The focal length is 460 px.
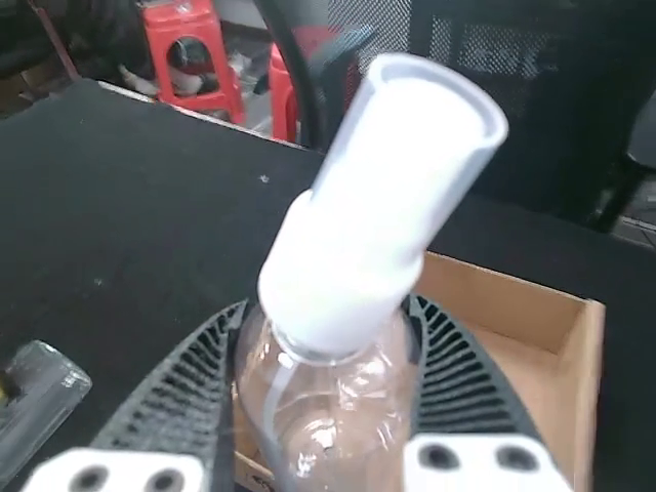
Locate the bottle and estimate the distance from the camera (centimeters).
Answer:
(328, 411), 10.2 centimeters

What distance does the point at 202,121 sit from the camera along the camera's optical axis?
19.61 inches

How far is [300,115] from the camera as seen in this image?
61.9cm

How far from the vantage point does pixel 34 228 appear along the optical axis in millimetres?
394

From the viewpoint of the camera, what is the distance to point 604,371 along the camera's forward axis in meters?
0.270

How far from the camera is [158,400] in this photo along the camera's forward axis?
0.092 meters

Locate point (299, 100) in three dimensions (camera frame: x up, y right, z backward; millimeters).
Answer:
(182, -29, -602)

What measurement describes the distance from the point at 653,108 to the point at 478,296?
0.403m

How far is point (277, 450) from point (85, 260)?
312mm

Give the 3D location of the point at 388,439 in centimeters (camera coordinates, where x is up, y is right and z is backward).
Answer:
(-4.2, 1.4, -10.0)

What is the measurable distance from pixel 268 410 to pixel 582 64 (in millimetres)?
447

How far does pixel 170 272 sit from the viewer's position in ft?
1.141

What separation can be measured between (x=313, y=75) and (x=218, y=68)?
98.5cm

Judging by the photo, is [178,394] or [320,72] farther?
[320,72]

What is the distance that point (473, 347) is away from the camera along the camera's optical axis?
103 mm

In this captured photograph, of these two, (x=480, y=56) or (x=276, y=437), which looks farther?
(x=480, y=56)

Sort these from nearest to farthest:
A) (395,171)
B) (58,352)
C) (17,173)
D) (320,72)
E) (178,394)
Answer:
(395,171)
(178,394)
(58,352)
(17,173)
(320,72)

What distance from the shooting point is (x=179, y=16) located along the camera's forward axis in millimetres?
1323
